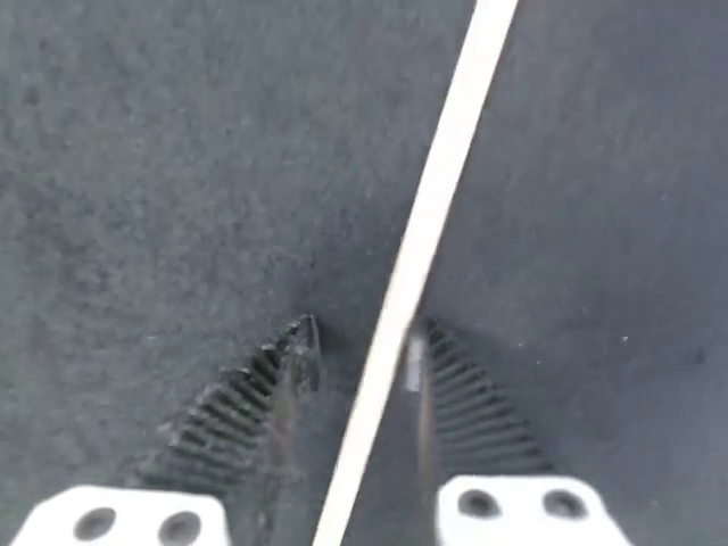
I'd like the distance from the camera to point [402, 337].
Around 13.0 cm.
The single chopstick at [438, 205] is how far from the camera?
Its depth is about 12.2 cm.
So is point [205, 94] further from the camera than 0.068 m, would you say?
Yep
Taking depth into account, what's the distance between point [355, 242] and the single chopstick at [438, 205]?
Somewhere around 2.2 cm.
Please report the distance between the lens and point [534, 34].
Roughly 11.0 cm from the viewpoint.
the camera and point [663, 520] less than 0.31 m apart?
Yep
